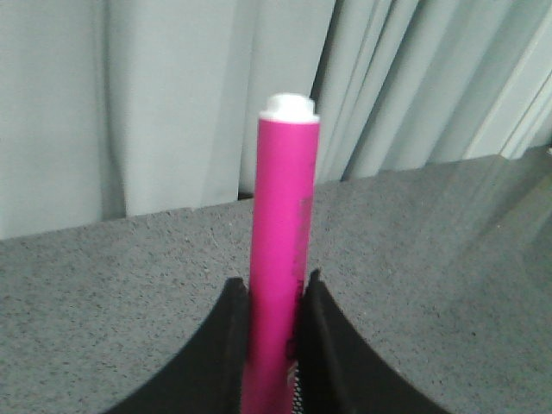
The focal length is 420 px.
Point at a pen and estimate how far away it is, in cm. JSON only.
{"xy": [278, 260], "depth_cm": 9.5}
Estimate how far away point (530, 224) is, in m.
0.636
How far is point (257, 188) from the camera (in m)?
0.096
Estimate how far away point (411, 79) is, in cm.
56.4
